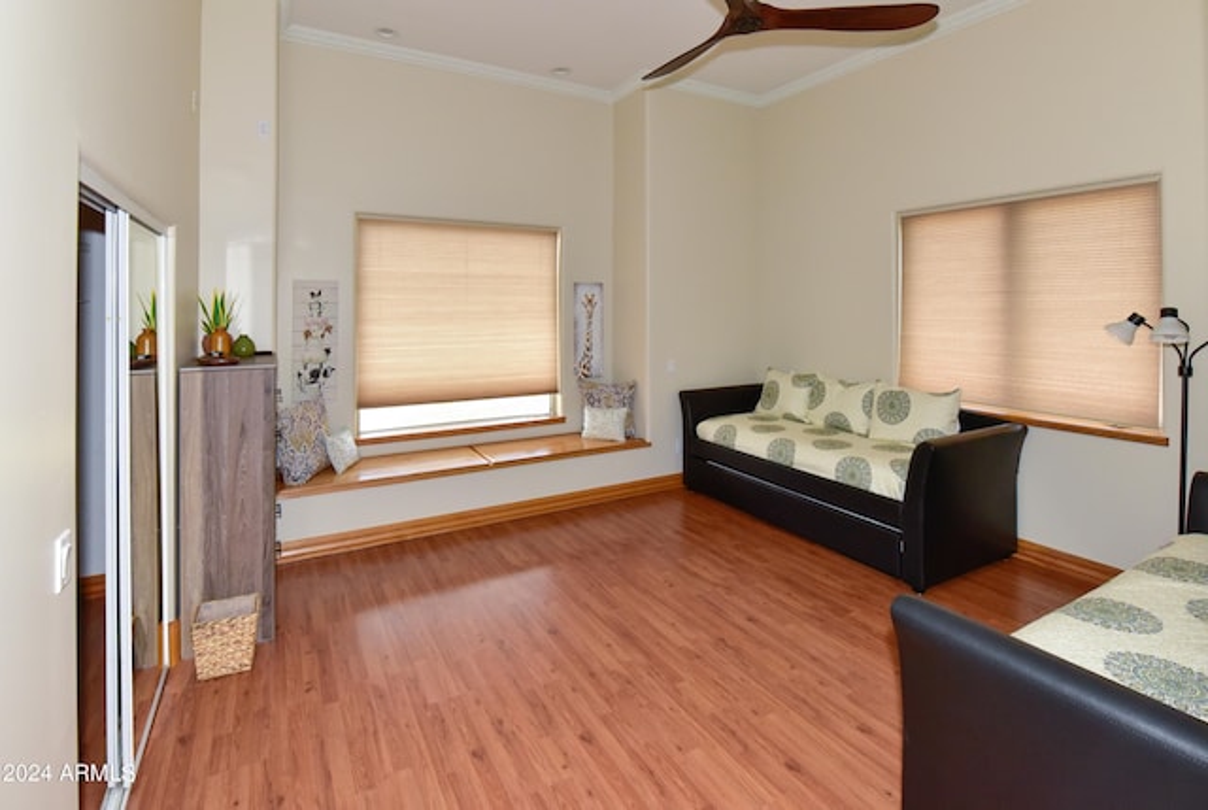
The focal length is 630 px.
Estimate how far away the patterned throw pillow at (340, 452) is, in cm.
419.5
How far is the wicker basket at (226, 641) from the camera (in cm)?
264.6
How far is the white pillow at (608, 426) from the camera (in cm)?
521.1
